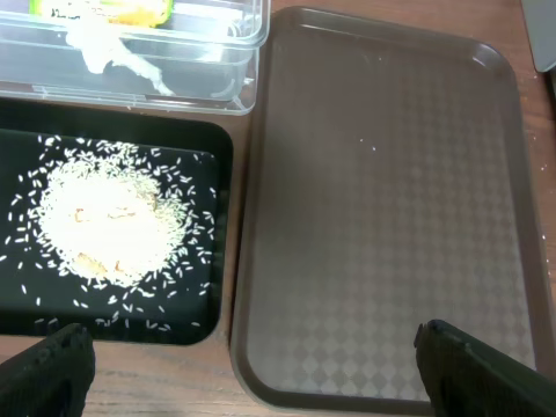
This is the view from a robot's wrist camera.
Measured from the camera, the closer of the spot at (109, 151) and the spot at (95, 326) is the spot at (95, 326).
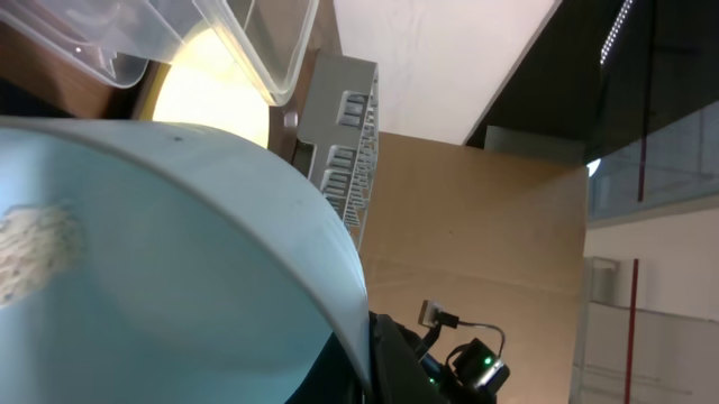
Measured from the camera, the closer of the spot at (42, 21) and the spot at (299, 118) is the spot at (42, 21).
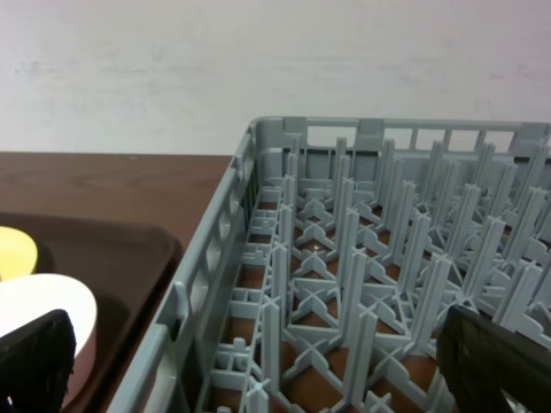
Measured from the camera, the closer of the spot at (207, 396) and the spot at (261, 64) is the spot at (207, 396).
